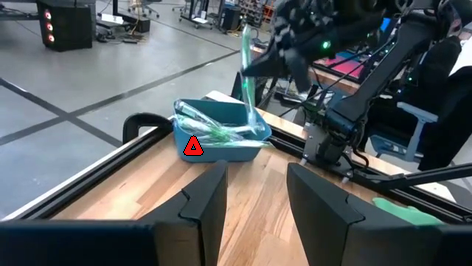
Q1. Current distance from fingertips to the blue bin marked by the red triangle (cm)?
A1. about 36.3 cm

